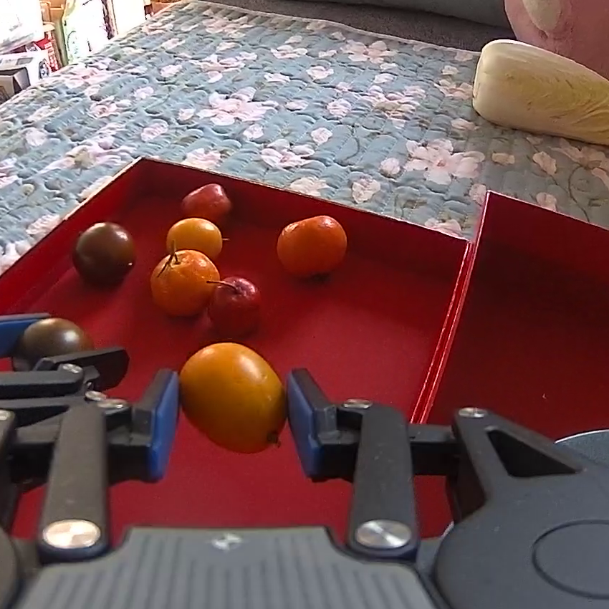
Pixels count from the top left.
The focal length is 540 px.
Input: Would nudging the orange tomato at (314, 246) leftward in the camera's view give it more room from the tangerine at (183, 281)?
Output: no
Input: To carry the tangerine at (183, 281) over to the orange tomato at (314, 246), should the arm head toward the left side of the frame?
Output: no
